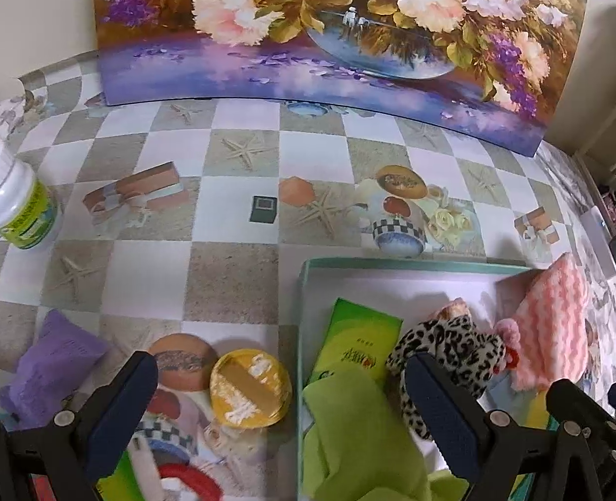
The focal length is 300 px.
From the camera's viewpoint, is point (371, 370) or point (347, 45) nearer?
point (371, 370)

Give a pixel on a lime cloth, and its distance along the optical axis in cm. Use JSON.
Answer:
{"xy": [360, 453], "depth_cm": 15.5}

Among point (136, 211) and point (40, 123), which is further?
point (40, 123)

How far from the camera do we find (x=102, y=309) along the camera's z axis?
0.181 metres

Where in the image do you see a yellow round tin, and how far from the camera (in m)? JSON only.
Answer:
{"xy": [250, 395], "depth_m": 0.162}

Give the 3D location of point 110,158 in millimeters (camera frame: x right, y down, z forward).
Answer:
(-189, -93, 238)

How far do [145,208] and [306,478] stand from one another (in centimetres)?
23.6

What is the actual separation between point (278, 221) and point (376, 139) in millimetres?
146

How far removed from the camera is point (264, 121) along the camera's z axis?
0.921 ft

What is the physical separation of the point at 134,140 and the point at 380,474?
0.348m

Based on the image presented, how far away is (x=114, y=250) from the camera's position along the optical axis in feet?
0.662

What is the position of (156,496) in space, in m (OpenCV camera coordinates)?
(-0.083, 0.140, 0.113)

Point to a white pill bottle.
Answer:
(10, 202)

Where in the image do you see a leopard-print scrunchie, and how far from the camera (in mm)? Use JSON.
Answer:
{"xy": [453, 350], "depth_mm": 159}

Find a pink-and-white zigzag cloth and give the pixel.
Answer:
[552,315]

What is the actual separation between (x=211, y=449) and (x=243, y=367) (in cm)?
6.2

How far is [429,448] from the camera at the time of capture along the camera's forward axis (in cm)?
17.2

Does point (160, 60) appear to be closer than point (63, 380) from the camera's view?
No

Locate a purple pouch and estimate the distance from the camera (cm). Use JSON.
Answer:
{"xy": [49, 369], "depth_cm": 13.0}

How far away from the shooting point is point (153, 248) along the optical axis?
0.683 ft

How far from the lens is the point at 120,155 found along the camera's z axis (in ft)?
0.790

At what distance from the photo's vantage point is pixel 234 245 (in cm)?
22.0

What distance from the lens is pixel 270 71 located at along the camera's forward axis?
273mm
